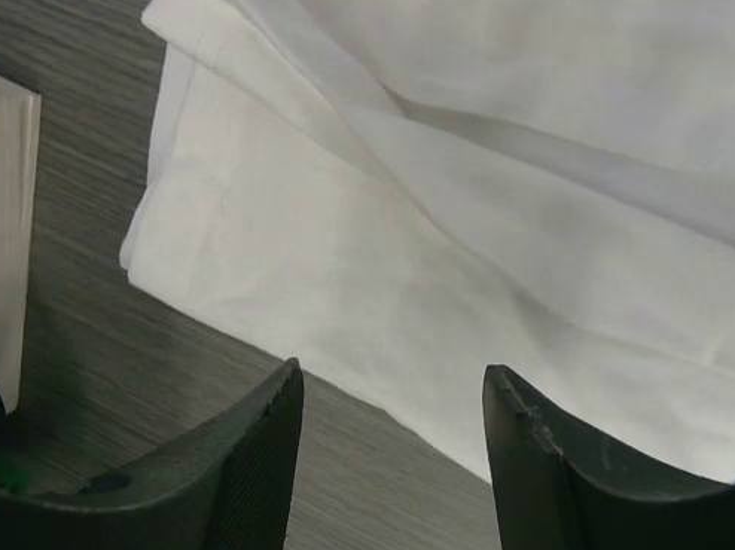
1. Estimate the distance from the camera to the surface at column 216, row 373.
The depth of the surface at column 216, row 373 is 22.5 cm.
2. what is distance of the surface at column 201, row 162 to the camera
Judging by eye, the surface at column 201, row 162 is 19.8 cm from the camera.
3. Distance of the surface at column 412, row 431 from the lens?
Judging by eye, the surface at column 412, row 431 is 19.8 cm from the camera.
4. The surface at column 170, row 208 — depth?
Measured from the camera, the surface at column 170, row 208 is 19.4 cm away.
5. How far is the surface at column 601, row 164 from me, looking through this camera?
The distance between the lens and the surface at column 601, row 164 is 15.3 cm.
